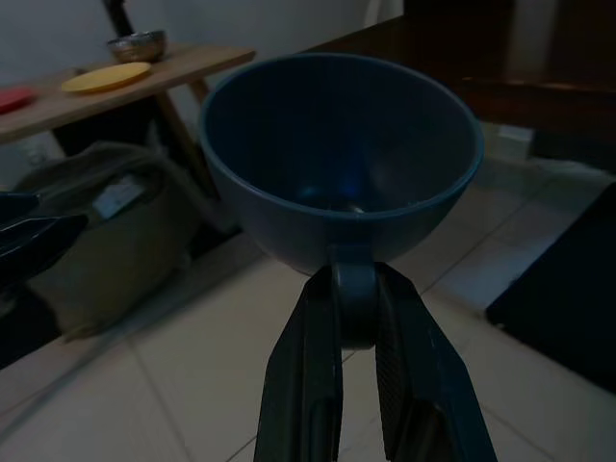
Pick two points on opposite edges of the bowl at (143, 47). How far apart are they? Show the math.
Physical size ≈ 13.9 cm
Endpoints: (110, 50), (166, 45)
Size in pixels = √((166 - 110)² + (50 - 45)²) = 56 px
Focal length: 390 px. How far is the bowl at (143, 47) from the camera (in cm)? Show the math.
Depth = focal length · physical size / size in pixels = 390 · 13.9 / 56 = 96.8 cm
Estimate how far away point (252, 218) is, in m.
0.111
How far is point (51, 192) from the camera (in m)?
1.041
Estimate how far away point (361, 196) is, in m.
0.179
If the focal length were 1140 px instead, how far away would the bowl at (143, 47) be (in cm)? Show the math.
Depth = focal length · physical size / size in pixels = 1140 · 13.9 / 56 = 283.0 cm
